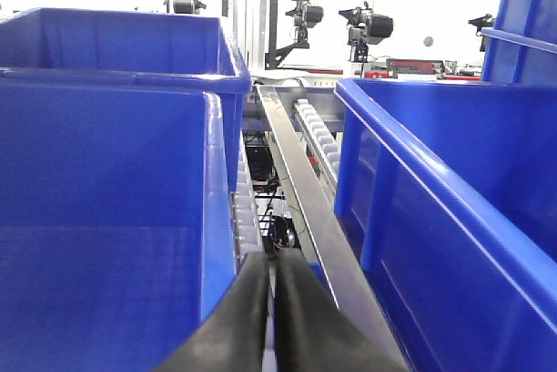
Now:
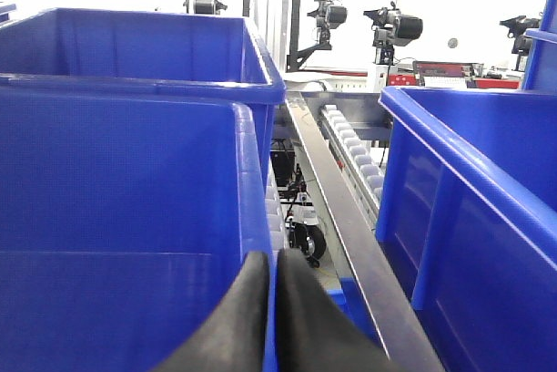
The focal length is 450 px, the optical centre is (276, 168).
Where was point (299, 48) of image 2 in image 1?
[278, 47]
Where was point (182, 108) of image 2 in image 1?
[159, 97]
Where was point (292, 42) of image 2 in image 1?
[271, 41]
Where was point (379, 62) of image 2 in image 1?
[353, 60]
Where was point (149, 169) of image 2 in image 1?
[131, 151]
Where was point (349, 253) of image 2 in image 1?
[310, 225]
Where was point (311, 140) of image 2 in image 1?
[282, 131]
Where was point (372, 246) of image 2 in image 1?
[331, 219]
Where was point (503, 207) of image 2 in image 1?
[416, 169]
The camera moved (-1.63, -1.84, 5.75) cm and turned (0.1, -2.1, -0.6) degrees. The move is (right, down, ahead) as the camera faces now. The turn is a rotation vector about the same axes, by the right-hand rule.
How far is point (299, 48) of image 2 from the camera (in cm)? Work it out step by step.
Match in image 1: (278, 47)
Lens distortion: small
Corrected for the turn = (278, 47) rotated by (-0.1, 2.1, 0.6) degrees = (296, 48)
Parallax in x = 296 − 299 = -3 px, too small to triangulate
Depth ≈ 242.2 cm
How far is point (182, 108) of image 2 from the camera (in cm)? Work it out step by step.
Match in image 1: (159, 97)
Lens distortion: small
Corrected for the turn = (159, 97) rotated by (-0.1, 2.1, 0.6) degrees = (177, 97)
Parallax in y = 97 − 108 = -11 px
Pixels from centre = 97 − 168 = -71 px
Depth = (focal length × move down − pixels from centre × move ahead) / parallax = (450 × (-1.84) − (-71) × 5.75) / (-11) = (-828 − (-408.25)) / (-11) = -419.75 / (-11) = 38.2 cm
